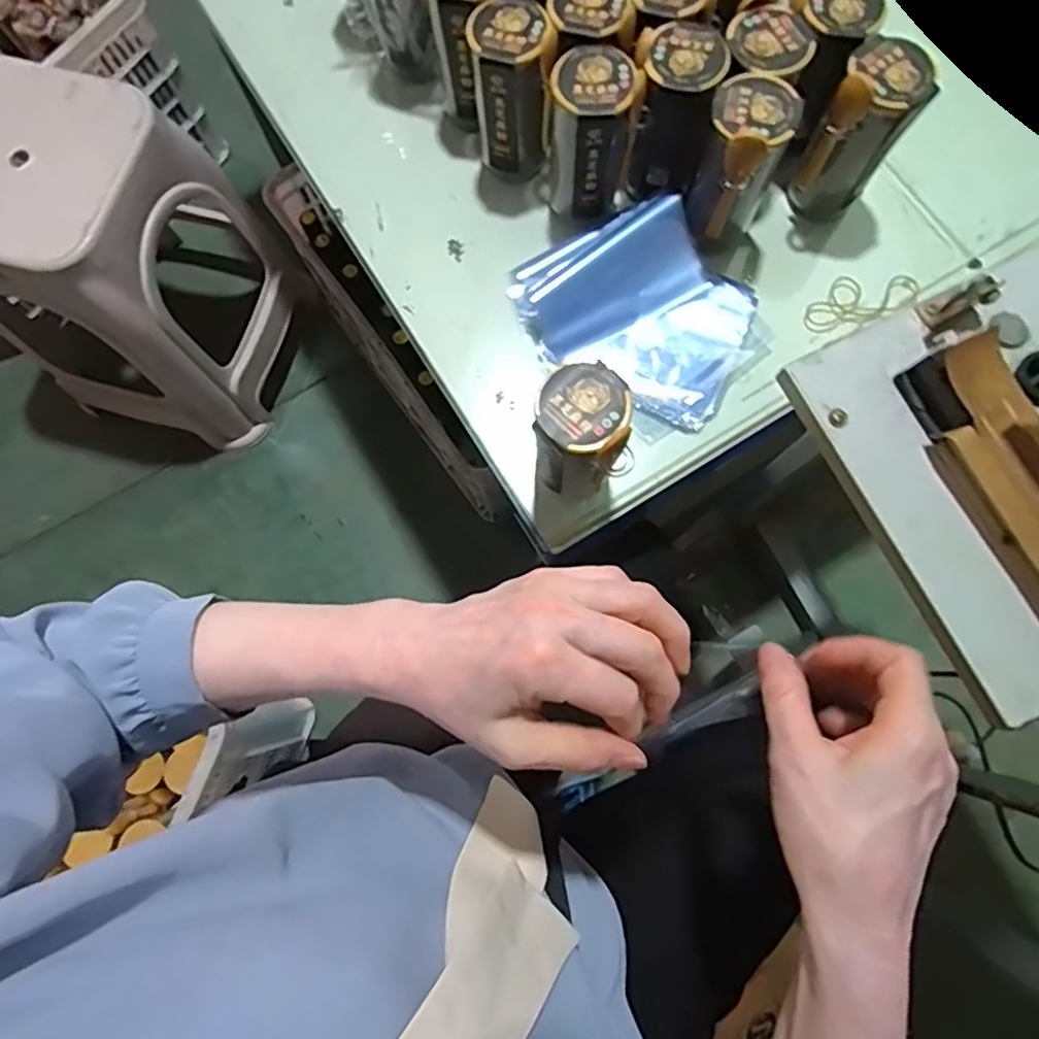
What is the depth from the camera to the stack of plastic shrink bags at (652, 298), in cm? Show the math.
Edges: (563, 243), (703, 427)
Real size across the line of sight ≈ 20.7 cm
Size in pixels = sqrt((703 - 563)^2 + (427 - 243)^2) = 231 px
Focal length ≈ 640 px
Distance from the camera = focal length * real size / size in pixels = 640 * 20.7 / 231 = 57.4 cm
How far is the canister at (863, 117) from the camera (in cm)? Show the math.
Edges: (919, 45), (792, 210)
Real size across the line of sight ≈ 18.0 cm
Size in pixels = sqrt((919 - 792)^2 + (210 - 45)^2) = 208 px
Distance from the camera = focal length * real size / size in pixels = 640 * 18.0 / 208 = 55.4 cm
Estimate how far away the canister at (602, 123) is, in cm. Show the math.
Edges: (597, 44), (594, 221)
Real size across the line of sight ≈ 15.4 cm
Size in pixels = sqrt((597 - 594)^2 + (221 - 44)^2) = 177 px
Distance from the camera = focal length * real size / size in pixels = 640 * 15.4 / 177 = 55.7 cm
